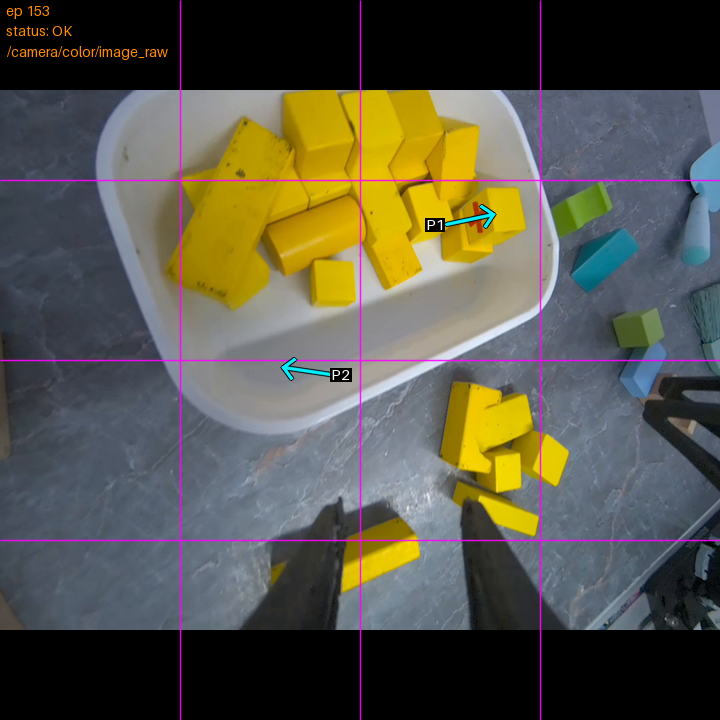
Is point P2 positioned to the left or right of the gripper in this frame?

left

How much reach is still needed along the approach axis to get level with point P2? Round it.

roughly 5 inches

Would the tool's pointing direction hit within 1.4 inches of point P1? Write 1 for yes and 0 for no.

0

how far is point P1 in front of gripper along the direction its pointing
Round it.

roughly 7 inches

